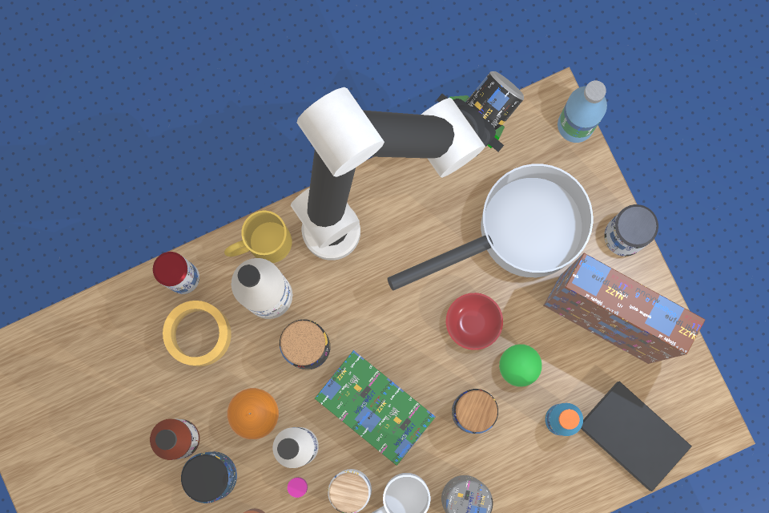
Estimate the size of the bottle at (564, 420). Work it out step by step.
Physical span ≈ 4.8 cm
Edge pixels: (564, 403), (564, 435)
Span in pixels = 435 − 403 = 32 px
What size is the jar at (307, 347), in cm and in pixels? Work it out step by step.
Physical span ≈ 7.8 cm
Edge pixels: (286, 326), (322, 362)
Span in pixels = √((322 − 286)² + (362 − 326)²) = 51 px
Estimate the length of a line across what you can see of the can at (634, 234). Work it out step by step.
Physical span ≈ 6.4 cm
Edge pixels: (616, 214), (645, 246)
Span in pixels = √((645 − 616)² + (246 − 214)²) = 43 px
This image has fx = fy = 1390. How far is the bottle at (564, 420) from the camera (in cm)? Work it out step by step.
Distance from the camera = focal length × physical span ÷ span in pixels = 1390 × 4.8 ÷ 32 = 208.5 cm
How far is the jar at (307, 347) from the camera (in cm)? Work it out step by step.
Distance from the camera = focal length × physical span ÷ span in pixels = 1390 × 7.8 ÷ 51 = 212.6 cm
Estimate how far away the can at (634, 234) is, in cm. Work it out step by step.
Distance from the camera = focal length × physical span ÷ span in pixels = 1390 × 6.4 ÷ 43 = 206.9 cm
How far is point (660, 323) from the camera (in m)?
1.909
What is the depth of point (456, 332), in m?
2.205
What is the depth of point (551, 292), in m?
2.181
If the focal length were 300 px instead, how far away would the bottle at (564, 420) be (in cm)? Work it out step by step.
Distance from the camera = focal length × physical span ÷ span in pixels = 300 × 4.8 ÷ 32 = 45.0 cm
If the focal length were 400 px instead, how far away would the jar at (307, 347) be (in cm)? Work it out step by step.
Distance from the camera = focal length × physical span ÷ span in pixels = 400 × 7.8 ÷ 51 = 61.2 cm
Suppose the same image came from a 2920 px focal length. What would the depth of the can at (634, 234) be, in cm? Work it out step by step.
Distance from the camera = focal length × physical span ÷ span in pixels = 2920 × 6.4 ÷ 43 = 434.6 cm
